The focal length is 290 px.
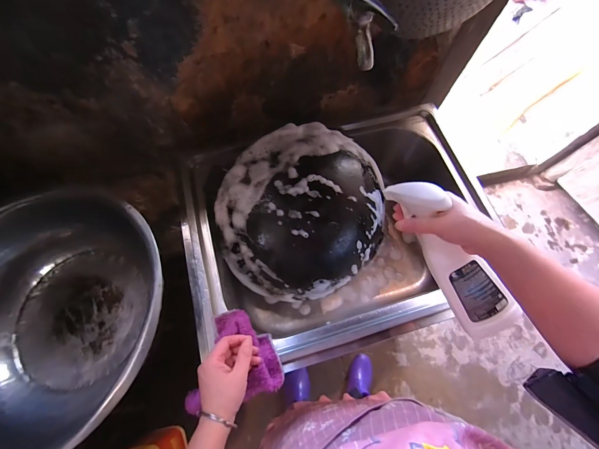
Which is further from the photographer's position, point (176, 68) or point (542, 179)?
point (542, 179)

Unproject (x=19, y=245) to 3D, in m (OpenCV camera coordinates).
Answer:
(-0.518, 0.039, 0.533)

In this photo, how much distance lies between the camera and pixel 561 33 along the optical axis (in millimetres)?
1445

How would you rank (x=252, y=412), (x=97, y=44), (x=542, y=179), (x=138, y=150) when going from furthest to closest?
(x=542, y=179) > (x=252, y=412) > (x=138, y=150) > (x=97, y=44)

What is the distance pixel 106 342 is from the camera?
513 mm

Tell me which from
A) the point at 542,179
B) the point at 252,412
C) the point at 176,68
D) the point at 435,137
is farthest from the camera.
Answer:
the point at 542,179

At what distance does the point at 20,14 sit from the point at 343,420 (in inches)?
26.12

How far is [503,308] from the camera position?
16.36 inches

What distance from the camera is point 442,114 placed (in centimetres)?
222.1

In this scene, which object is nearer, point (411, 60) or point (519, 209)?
point (411, 60)

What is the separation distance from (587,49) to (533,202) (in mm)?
717

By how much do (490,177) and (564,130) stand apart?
33.3cm

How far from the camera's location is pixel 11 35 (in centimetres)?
37.1

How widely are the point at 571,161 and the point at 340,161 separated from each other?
1.43 meters

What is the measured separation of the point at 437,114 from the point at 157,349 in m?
2.46

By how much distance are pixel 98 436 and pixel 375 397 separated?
4.082ft

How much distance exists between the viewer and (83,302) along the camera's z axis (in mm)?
541

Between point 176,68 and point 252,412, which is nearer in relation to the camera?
point 176,68

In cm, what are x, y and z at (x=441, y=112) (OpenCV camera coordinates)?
(109.7, -87.3, 223.3)

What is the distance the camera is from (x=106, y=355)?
504 millimetres

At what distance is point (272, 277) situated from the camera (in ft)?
1.92

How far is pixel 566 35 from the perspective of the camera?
1.42 meters

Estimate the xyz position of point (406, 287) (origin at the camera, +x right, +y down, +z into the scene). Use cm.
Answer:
(27.3, 16.0, 73.4)
